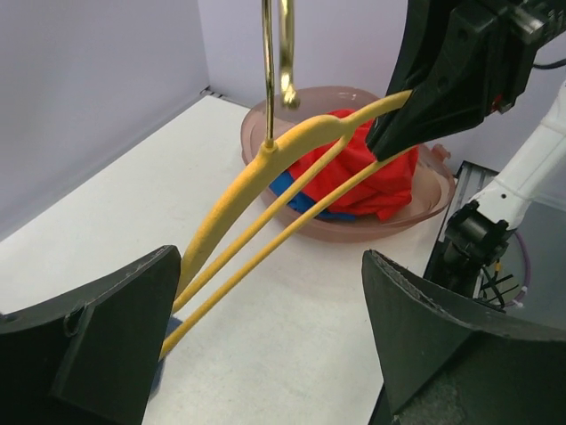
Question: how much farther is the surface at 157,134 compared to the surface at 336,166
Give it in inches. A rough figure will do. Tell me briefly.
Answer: By about 11 inches.

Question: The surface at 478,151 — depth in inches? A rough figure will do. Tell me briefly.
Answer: The depth is 31 inches.

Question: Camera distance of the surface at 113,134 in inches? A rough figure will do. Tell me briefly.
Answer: The camera is 33 inches from the surface at 113,134.

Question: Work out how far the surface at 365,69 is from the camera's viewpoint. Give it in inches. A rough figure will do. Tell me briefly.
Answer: It's roughly 31 inches from the lens.

